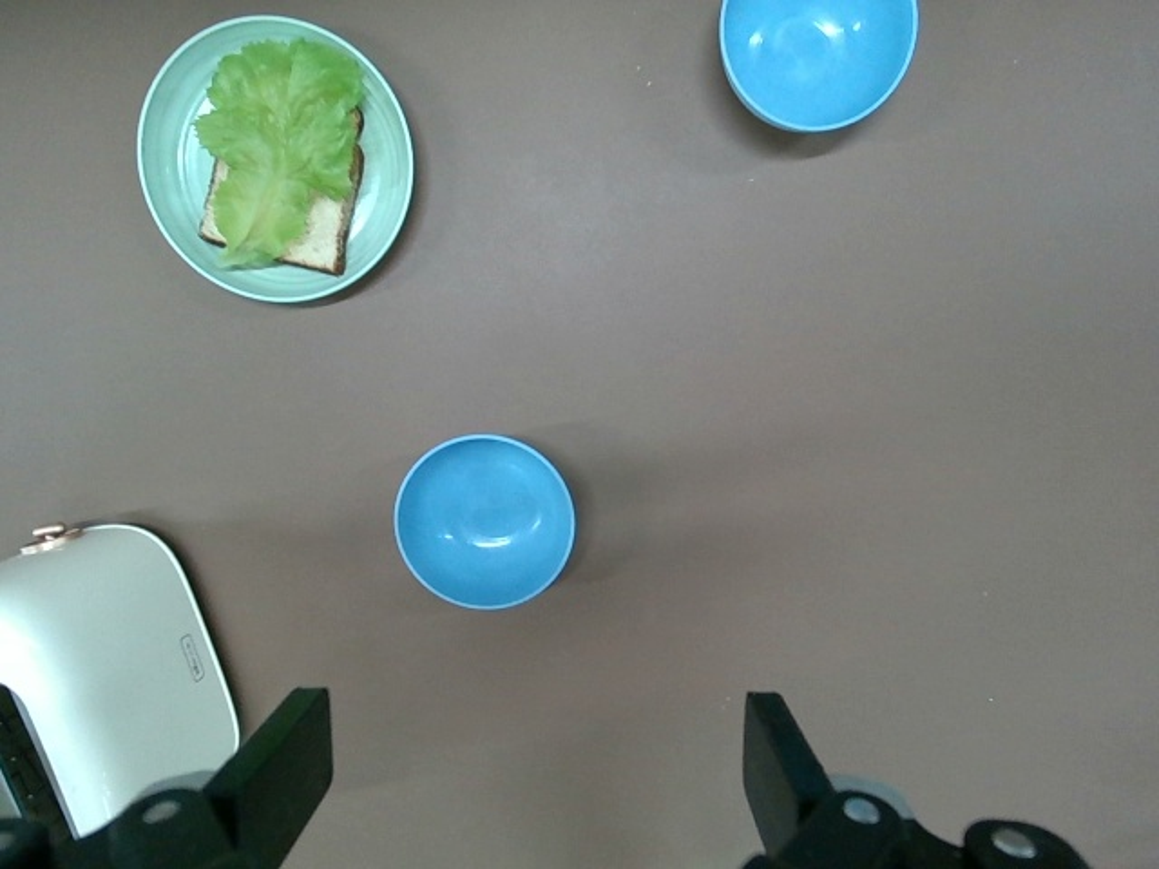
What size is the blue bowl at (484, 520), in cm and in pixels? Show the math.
Physical size ≈ 13.8 cm
Opposite edges: (393, 522), (576, 522)
Apparent size = 576 - 393 = 183 px
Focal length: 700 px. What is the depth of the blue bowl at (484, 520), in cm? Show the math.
Distance from the camera = focal length · physical size / apparent size = 700 · 13.8 / 183 = 52.8 cm
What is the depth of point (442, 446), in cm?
51.9
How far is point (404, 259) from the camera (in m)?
0.543
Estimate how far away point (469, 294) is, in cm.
54.8
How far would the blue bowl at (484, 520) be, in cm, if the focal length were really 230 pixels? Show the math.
Distance from the camera = focal length · physical size / apparent size = 230 · 13.8 / 183 = 17.3 cm
